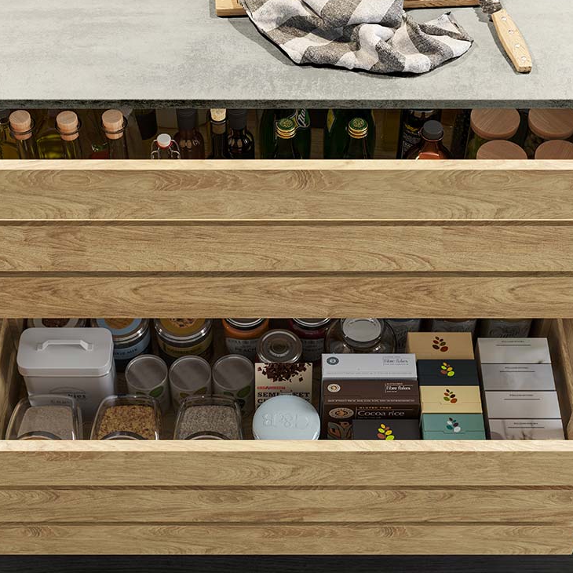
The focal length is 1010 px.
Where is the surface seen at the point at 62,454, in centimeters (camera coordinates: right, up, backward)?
(-31, -23, -138)

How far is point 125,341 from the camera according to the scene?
1.65 meters

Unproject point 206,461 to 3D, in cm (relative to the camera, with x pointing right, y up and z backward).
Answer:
(-11, -24, -140)

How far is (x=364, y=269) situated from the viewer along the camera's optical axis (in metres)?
1.40

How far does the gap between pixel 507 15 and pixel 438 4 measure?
9 centimetres

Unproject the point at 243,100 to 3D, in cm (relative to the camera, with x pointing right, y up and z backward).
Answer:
(-5, 23, -125)

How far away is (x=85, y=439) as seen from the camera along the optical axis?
5.03ft

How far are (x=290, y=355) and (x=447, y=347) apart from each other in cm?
25

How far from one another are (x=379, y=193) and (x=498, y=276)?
0.26m

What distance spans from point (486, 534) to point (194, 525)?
446mm

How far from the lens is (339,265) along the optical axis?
140 cm

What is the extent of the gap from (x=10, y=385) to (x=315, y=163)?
68 cm

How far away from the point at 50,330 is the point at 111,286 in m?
0.21

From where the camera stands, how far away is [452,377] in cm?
156

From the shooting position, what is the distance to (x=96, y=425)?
158 centimetres

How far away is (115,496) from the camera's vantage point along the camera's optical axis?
1.47m

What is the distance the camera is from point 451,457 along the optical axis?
1.39 metres

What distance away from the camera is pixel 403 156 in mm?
1523

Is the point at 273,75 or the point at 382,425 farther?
the point at 382,425

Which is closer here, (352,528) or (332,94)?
(332,94)
